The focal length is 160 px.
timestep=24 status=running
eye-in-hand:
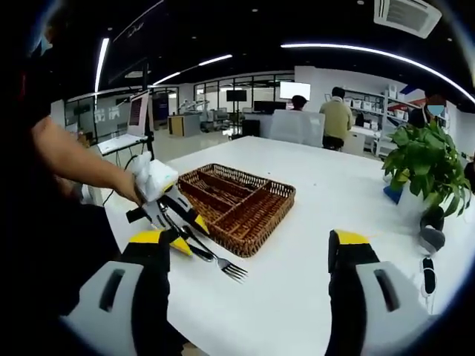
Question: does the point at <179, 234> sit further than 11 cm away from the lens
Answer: yes

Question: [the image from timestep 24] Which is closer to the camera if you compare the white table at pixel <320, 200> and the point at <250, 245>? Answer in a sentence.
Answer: Of the white table at pixel <320, 200> and the point at <250, 245>, the shallower in depth is the point at <250, 245>.

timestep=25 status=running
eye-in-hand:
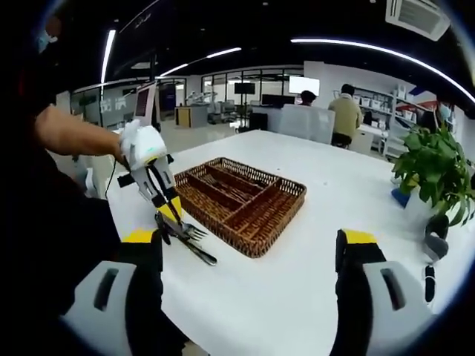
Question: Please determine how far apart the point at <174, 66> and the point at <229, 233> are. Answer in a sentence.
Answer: The actual distance between the point at <174, 66> and the point at <229, 233> is close to 647.7 cm.

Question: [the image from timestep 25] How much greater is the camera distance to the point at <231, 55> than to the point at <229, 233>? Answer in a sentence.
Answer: Along the optical axis, the point at <231, 55> lies beyond the point at <229, 233> by 450.0 cm.

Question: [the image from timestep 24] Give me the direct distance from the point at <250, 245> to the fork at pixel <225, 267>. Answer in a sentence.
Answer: A string stretched from the point at <250, 245> to the fork at pixel <225, 267> would measure 6.7 cm.

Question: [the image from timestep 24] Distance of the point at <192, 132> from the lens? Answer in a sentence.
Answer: The camera sees the point at <192, 132> at a depth of 532.4 cm.

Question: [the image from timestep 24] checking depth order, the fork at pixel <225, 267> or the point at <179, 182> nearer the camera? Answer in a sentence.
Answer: Checking the fork at pixel <225, 267> against the point at <179, 182>, the one with less depth is the fork at pixel <225, 267>.

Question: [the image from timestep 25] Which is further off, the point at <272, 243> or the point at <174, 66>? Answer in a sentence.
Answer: For the point at <272, 243> versus the point at <174, 66>, the deeper object is the point at <174, 66>.

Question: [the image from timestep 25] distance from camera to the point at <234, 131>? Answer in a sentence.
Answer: The range from the camera to the point at <234, 131> is 488.2 cm.

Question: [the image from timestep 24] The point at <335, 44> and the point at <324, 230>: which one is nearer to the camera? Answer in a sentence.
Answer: Of the point at <335, 44> and the point at <324, 230>, nearest the camera position is the point at <324, 230>.

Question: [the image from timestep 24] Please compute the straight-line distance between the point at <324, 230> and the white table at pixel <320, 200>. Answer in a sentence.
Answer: The real-world distance between the point at <324, 230> and the white table at pixel <320, 200> is approximately 13.9 cm.

